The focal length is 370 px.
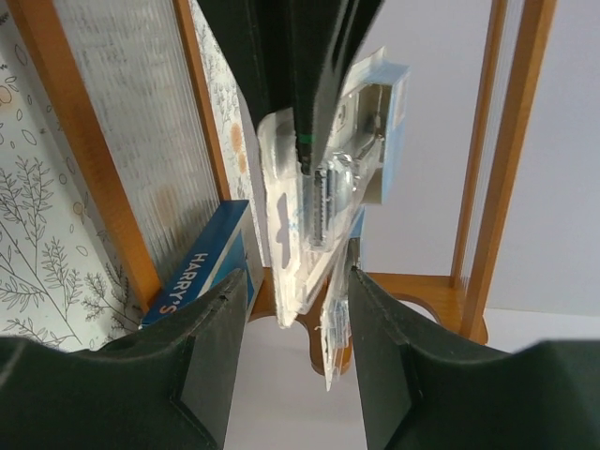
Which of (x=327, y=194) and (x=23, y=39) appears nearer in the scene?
(x=327, y=194)

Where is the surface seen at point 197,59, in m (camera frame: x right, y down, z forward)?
(-0.104, -0.172, 0.371)

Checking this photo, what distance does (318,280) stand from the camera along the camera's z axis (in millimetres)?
186

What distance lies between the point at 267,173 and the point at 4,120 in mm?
165

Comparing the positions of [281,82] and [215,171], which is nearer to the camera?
[281,82]

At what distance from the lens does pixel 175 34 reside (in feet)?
1.13

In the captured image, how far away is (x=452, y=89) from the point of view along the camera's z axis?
0.46m

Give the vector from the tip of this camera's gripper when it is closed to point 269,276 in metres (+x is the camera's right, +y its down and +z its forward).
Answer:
(-0.039, 0.042, 0.328)

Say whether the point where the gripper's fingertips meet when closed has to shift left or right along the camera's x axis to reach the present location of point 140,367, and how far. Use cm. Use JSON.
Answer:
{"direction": "left", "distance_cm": 2.1}

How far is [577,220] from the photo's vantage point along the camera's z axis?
50.8cm

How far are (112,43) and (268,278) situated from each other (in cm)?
30.3

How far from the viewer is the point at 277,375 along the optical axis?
51.6 cm

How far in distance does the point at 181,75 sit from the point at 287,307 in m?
0.29

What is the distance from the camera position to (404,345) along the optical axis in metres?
0.07

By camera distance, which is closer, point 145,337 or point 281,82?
point 145,337

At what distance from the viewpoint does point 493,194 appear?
0.917 feet

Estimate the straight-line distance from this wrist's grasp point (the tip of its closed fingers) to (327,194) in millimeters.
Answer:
39

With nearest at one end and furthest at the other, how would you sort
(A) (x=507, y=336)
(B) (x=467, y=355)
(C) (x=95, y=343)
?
(B) (x=467, y=355) < (C) (x=95, y=343) < (A) (x=507, y=336)

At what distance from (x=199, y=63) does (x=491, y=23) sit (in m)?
0.27

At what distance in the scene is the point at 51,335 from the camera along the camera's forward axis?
0.753ft

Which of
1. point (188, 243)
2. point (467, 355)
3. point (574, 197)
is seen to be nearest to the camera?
point (467, 355)

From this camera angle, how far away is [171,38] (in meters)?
0.34

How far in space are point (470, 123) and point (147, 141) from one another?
0.39 metres

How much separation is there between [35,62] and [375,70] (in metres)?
0.20

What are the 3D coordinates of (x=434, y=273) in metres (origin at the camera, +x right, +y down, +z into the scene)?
(0.217, 0.072, 0.596)

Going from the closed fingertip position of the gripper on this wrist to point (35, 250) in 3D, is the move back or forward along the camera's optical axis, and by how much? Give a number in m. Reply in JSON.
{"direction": "forward", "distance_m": 0.068}

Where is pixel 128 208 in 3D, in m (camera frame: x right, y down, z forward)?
(-0.125, -0.015, 0.267)
